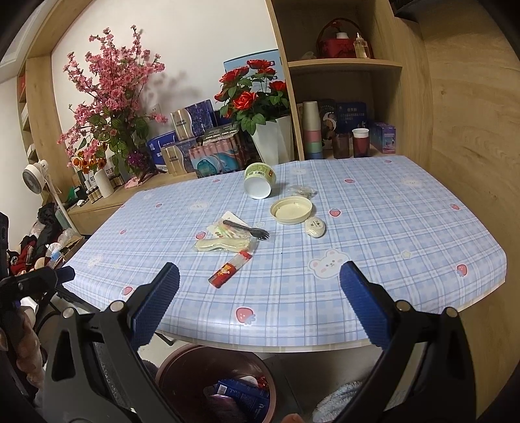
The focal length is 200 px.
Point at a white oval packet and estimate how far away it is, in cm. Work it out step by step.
Location: (314, 227)
Opposite edges: (305, 220), (324, 233)
Size in the image = √((324 − 305)² + (233 − 220)²) = 23 px
Real size ≈ 4.4 cm
Distance = focal length × real size / size in the image = 200 × 4.4 / 23 = 38.3 cm
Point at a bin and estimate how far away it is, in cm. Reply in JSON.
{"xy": [182, 361], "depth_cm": 33.6}
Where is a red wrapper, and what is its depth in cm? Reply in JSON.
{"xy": [228, 270], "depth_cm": 31.9}
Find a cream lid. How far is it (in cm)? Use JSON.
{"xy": [292, 210], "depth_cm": 44.3}
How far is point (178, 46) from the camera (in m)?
0.78
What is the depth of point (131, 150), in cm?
104.1
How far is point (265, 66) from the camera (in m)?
0.56
